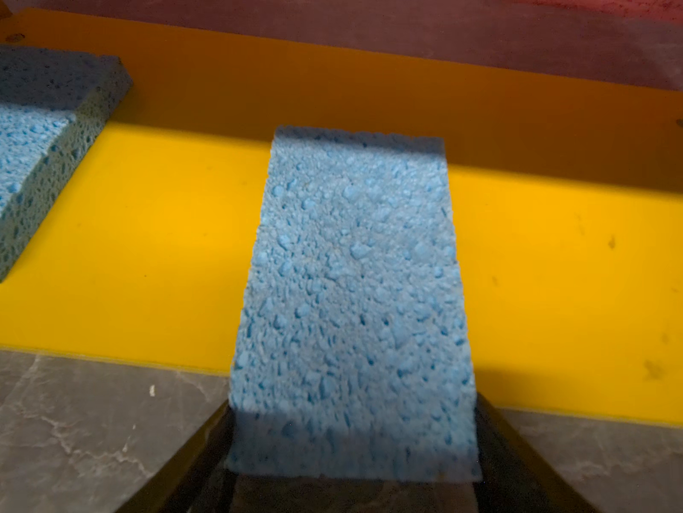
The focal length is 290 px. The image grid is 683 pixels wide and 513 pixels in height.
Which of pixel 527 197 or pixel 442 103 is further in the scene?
pixel 442 103

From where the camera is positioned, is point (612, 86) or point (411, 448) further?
point (612, 86)

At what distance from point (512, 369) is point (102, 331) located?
0.487 ft

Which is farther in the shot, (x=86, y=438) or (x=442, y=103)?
(x=442, y=103)

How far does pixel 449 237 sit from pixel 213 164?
114 millimetres

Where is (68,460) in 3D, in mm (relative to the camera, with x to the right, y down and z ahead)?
(-89, 62, 98)

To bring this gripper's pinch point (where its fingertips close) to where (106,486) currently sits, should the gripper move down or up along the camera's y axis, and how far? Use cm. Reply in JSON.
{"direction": "down", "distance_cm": 2.0}

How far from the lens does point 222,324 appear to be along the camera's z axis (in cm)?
10.8

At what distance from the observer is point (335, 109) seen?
0.17m

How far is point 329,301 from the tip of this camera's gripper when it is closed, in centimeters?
3.5

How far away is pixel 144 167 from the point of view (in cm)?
13.8

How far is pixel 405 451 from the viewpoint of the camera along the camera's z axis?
0.263 ft

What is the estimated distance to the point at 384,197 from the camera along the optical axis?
4.68 inches

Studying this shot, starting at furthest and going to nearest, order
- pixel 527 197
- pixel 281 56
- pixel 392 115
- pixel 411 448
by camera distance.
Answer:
pixel 281 56 → pixel 392 115 → pixel 527 197 → pixel 411 448

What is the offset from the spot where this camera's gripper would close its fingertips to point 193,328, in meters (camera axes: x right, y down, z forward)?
(-0.055, -0.024, 0.012)

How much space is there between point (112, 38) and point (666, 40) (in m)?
0.46

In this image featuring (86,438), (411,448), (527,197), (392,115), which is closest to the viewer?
(411,448)

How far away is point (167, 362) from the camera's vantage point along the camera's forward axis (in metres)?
0.10

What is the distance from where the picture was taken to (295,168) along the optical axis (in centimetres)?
12.4

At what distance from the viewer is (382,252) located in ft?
0.35

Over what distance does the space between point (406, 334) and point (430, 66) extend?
0.594 feet

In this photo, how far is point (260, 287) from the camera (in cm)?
9.9

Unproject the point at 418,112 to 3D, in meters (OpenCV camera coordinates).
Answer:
(0.046, -0.080, 0.170)

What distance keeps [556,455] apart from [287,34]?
0.29 metres

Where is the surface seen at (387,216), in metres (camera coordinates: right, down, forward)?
(0.018, -0.015, 0.115)

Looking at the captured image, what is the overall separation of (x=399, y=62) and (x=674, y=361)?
20.3 centimetres

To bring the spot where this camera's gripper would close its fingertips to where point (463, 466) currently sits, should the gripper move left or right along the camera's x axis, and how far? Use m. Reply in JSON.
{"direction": "right", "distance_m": 0.032}
